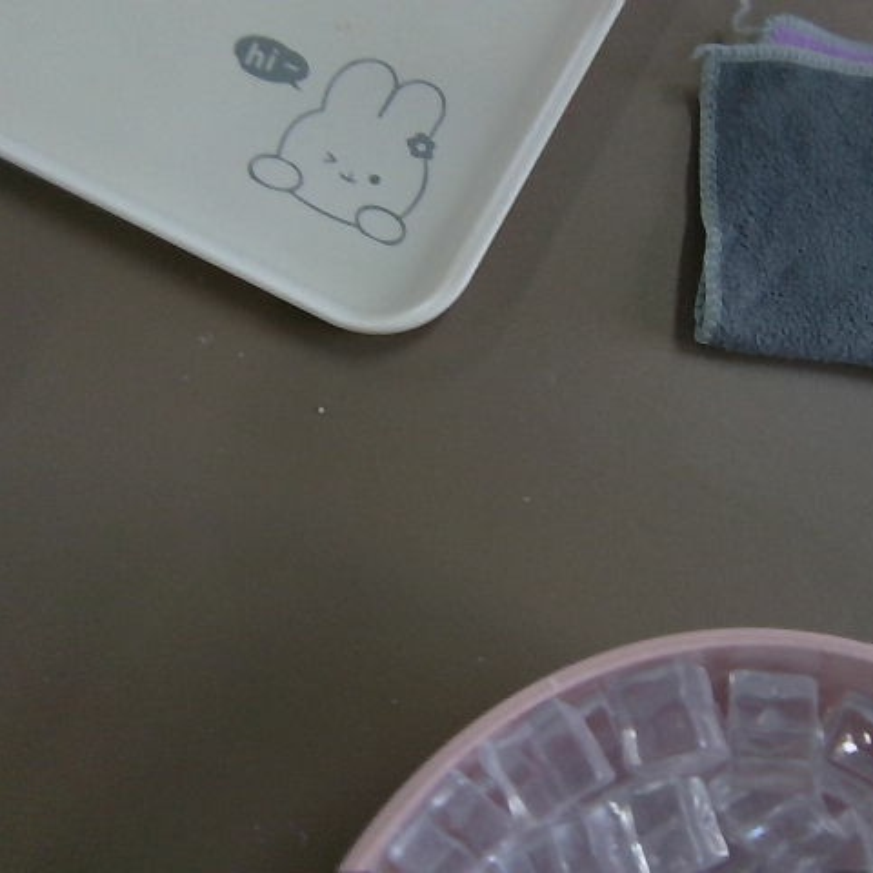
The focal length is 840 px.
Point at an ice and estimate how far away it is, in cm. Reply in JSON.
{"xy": [773, 719], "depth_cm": 20.6}
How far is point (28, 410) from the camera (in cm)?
27.5
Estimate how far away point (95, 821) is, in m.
0.252
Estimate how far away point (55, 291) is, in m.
0.283
